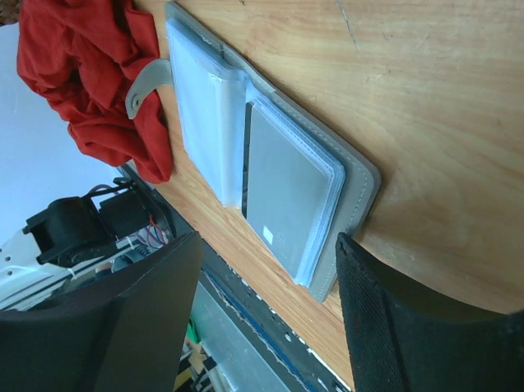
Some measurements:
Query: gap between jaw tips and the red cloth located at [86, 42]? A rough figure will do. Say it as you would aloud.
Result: Twenty-four centimetres.
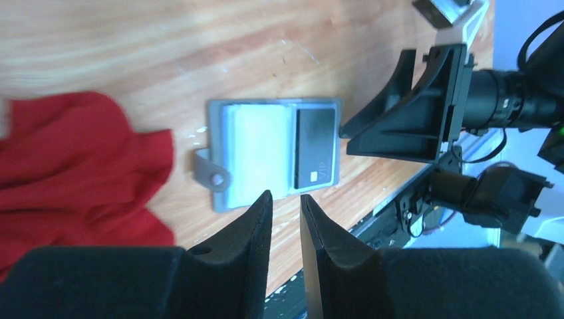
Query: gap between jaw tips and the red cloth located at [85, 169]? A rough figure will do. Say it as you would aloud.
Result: Thirteen centimetres.
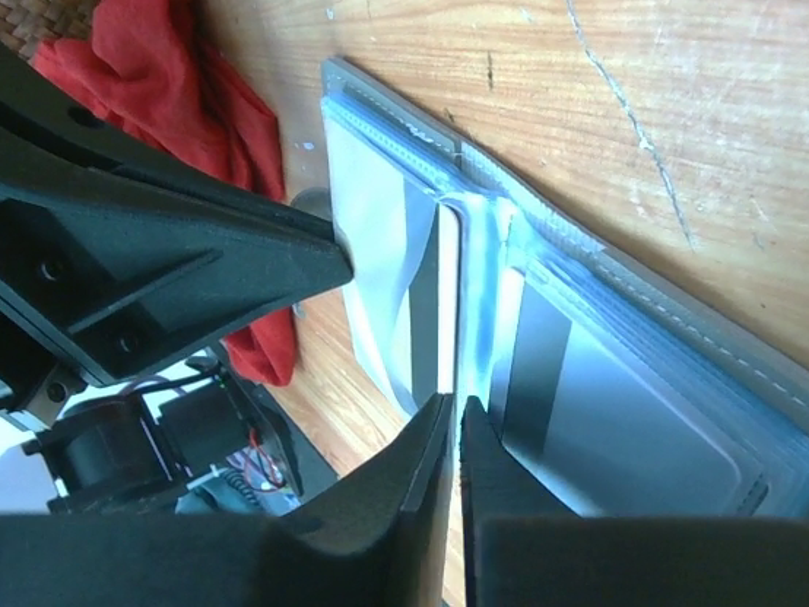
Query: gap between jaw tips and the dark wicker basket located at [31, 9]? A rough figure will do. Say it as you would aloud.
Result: Thirty-six centimetres.
